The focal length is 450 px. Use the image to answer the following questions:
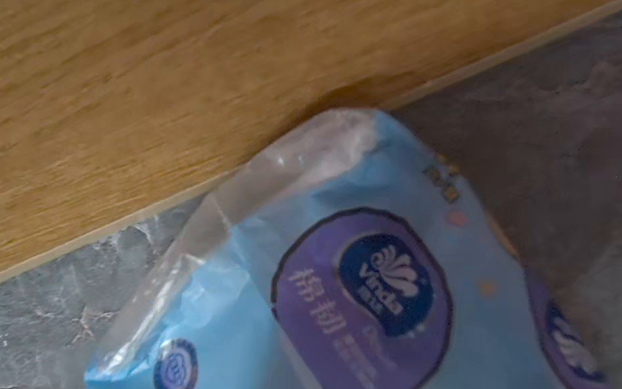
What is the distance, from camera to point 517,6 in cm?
11.8

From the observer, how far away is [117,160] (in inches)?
5.52

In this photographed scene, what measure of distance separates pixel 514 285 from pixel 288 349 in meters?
0.052

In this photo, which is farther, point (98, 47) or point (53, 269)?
point (53, 269)

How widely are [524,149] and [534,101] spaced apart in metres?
0.014

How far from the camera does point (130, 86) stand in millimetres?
140

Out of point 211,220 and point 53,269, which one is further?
point 53,269

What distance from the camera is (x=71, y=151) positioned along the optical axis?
14.3cm

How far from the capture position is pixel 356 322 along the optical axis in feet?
0.322

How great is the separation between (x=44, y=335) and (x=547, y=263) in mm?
175

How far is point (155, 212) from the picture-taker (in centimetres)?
14.3

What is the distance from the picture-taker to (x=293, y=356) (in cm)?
9.9

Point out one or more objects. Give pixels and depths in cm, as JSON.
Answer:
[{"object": "light blue pack", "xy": [376, 342], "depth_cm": 9.6}]

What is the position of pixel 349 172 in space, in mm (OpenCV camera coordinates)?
(10, -4, 107)

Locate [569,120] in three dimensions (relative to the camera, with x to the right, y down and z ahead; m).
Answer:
(0.079, -0.021, 0.132)

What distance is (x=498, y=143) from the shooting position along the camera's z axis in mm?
136

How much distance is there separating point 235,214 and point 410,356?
52 mm

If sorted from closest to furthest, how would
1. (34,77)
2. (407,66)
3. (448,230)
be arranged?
1. (448,230)
2. (407,66)
3. (34,77)
